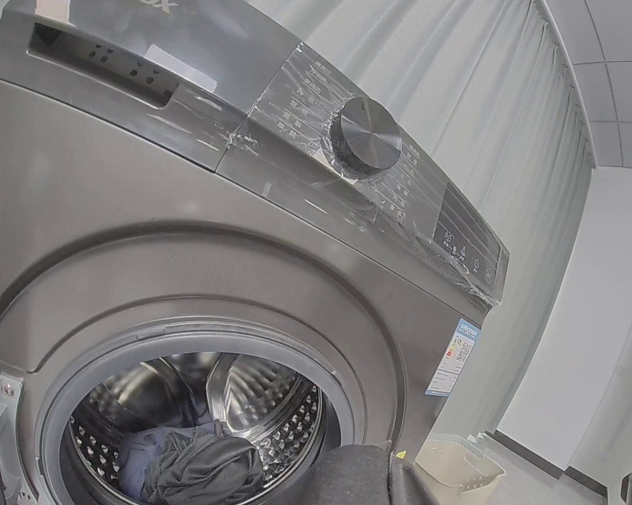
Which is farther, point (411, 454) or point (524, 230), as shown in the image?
point (524, 230)

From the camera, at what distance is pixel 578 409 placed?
1.241m

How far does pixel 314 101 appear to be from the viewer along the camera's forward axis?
0.643 feet

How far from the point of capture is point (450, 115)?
92.7 centimetres

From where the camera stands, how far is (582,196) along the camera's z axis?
5.796 ft

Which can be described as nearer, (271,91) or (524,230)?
(271,91)

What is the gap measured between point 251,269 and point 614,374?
8.719 feet

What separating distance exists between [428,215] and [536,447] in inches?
95.65

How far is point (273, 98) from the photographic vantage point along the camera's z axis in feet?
0.593

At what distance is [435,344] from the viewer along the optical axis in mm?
294

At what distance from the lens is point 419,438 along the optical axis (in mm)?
314

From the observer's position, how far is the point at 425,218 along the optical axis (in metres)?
0.250

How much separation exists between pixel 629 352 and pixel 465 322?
2428mm

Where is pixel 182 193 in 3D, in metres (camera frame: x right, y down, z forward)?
(-0.084, -0.038, 0.173)

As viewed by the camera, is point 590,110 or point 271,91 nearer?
point 271,91

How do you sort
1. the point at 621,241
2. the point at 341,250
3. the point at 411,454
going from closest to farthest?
the point at 341,250
the point at 411,454
the point at 621,241

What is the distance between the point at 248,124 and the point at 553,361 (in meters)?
2.511

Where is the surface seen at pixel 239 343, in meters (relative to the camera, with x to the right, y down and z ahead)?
(-0.059, 0.066, 0.200)

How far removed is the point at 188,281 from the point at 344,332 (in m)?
0.140

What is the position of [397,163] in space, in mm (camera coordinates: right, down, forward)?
(68, -80, 235)

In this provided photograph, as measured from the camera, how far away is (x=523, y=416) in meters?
1.536

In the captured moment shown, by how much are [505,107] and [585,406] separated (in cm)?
214.3

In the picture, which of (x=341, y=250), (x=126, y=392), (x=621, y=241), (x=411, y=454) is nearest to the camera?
(x=341, y=250)
